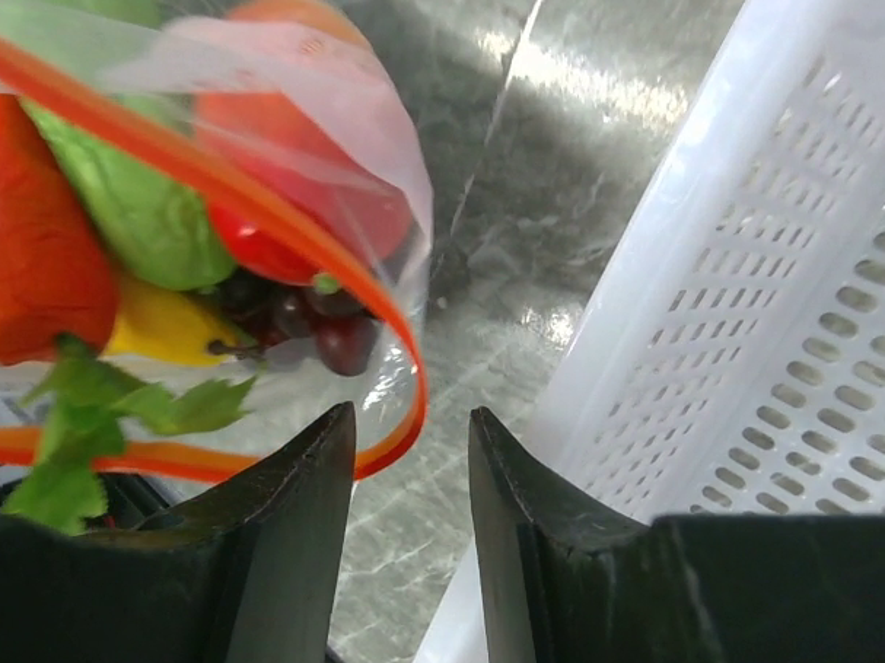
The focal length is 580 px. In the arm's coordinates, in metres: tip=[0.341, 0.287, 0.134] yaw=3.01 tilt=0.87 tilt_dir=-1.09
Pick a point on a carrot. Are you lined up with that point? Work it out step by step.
Carrot: at (31, 270)
Where the gripper would land if lowered straight down: (574, 344)
Error right in the picture: about -0.084 m
Error up in the picture: about 0.038 m
Picture right, in the arm's axes = (cos(yaw), sin(yaw)) = (cos(3.01), sin(3.01)) = (-0.991, 0.131)
Picture up, in the arm's axes = (-sin(yaw), cos(yaw)) = (-0.131, -0.991)
Move = error right * picture right + error up * picture up = -0.084 * (-0.991, 0.131) + 0.038 * (-0.131, -0.991) = (0.078, -0.049) m
New position = tip + move = (0.341, 0.287) + (0.078, -0.049) = (0.419, 0.238) m
Distance to move = sqrt(0.078^2 + (-0.049)^2) = 0.092 m
Lined up (within 0.02 m)? 0.092 >= 0.02, so no
